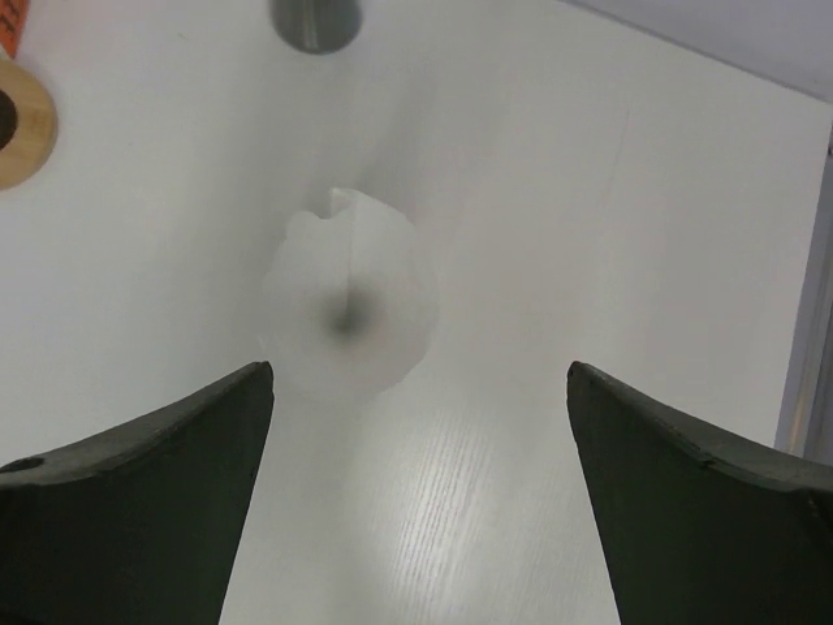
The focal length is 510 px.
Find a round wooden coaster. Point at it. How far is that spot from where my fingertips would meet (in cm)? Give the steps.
Where the fingertips would meet: at (418, 373), depth ≈ 14.9 cm
Round wooden coaster: at (27, 107), depth ≈ 43.1 cm
Ahead = object depth - fingertip depth = 43.1 - 14.9 = 28.2 cm
Right of the fingertips ≈ -33.7 cm
Down from the fingertips ≈ -19.5 cm
Total distance = √(ahead² + right² + down²) = √(28.2² + (-33.7)² + (-19.5)²) = 48.1 cm
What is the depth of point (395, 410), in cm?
44.0
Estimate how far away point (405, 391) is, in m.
0.443
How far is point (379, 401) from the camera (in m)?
0.440
